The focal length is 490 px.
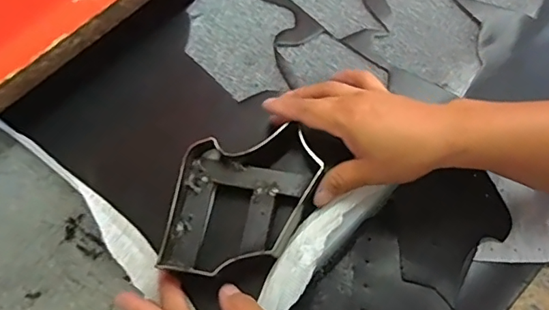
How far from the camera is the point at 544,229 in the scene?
0.394 m

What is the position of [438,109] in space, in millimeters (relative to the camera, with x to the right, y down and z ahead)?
(127, -35, 363)

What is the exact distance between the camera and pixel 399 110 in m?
0.366

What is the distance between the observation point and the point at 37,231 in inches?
18.13

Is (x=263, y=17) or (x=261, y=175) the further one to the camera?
(x=263, y=17)

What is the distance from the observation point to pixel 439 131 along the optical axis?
1.148 feet

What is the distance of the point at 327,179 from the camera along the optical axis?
0.401 meters

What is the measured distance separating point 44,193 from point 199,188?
0.138 meters

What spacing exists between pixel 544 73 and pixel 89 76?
0.438m

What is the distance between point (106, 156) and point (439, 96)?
0.995 ft

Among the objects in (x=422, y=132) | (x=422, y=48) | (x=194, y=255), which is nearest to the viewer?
(x=422, y=132)

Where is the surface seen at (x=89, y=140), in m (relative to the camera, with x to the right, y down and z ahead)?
(-0.160, -0.015, 0.487)

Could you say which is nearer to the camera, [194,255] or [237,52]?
[194,255]

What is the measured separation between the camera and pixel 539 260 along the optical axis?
38.3 centimetres

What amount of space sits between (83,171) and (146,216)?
7.3 centimetres

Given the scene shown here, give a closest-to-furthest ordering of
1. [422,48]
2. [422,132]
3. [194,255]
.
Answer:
1. [422,132]
2. [194,255]
3. [422,48]

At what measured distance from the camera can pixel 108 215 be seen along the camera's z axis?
0.451 metres

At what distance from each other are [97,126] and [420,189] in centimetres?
30.0

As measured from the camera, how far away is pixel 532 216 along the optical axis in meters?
0.405

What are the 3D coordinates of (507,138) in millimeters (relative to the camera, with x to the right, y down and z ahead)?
(170, -11, 336)

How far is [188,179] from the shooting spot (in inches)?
16.92

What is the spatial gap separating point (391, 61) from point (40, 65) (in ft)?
0.977
